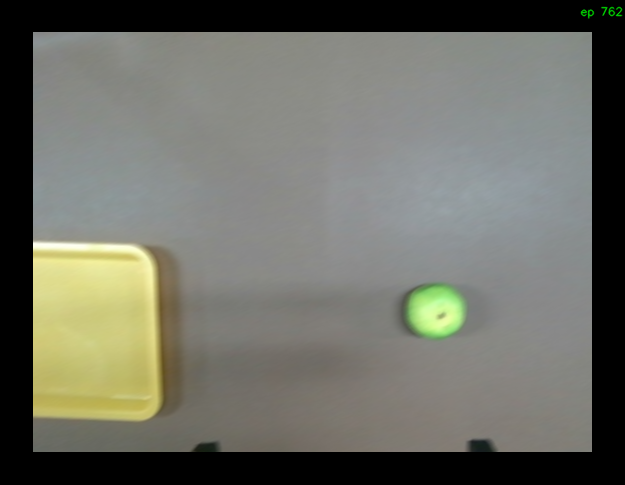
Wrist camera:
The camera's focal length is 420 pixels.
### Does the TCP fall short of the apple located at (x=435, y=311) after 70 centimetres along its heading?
no

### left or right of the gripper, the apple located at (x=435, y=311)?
right

